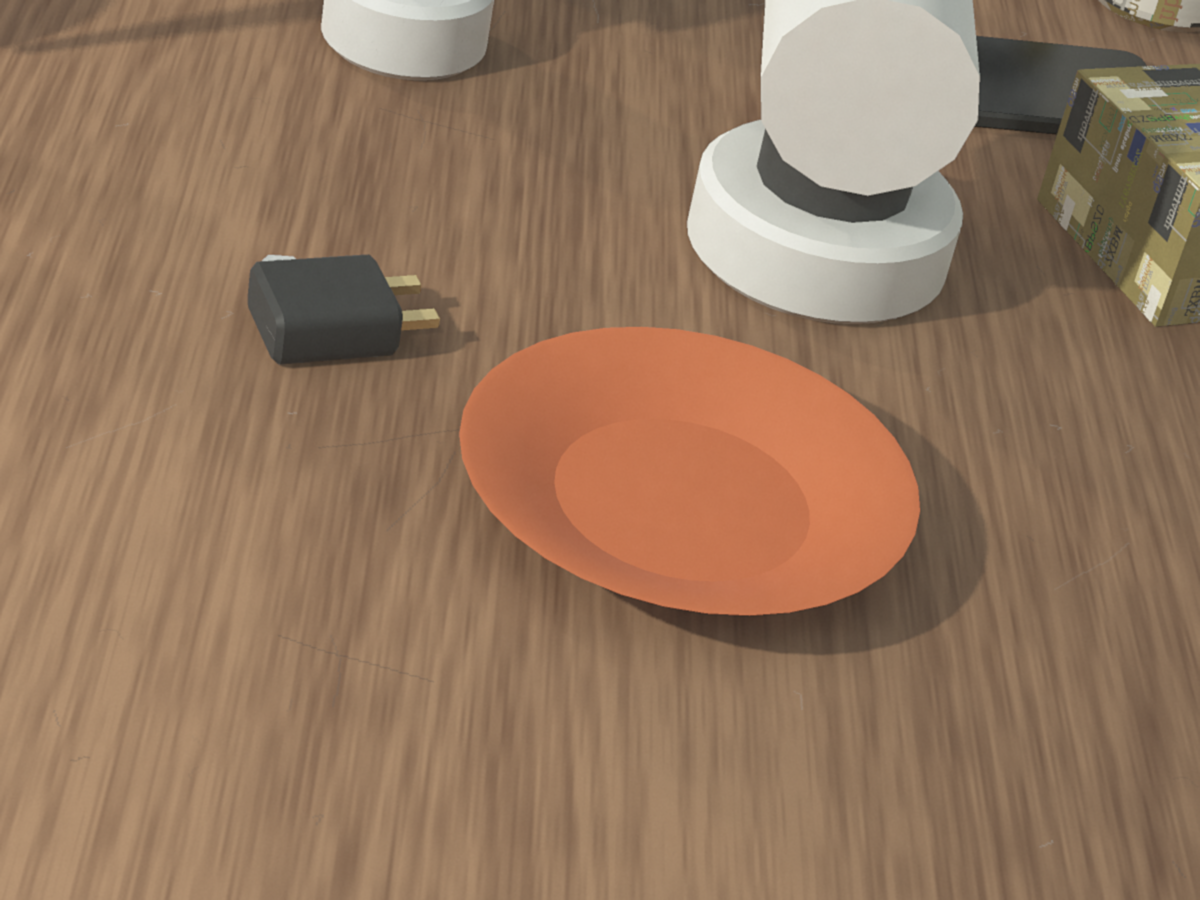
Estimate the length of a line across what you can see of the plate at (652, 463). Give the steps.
True size: about 15.7 cm
Endpoints: (460, 430), (919, 511)
Apparent size = sqrt((919 - 460)^2 + (511 - 430)^2) = 466 px
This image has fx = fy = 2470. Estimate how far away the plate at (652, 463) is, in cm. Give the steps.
Distance from the camera = focal length * true size / apparent size = 2470 * 15.7 / 466 = 83.2 cm
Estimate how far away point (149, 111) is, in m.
1.002
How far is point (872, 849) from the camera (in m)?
0.732
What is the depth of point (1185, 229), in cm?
97.2
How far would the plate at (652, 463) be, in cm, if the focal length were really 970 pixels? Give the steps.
Distance from the camera = focal length * true size / apparent size = 970 * 15.7 / 466 = 32.7 cm
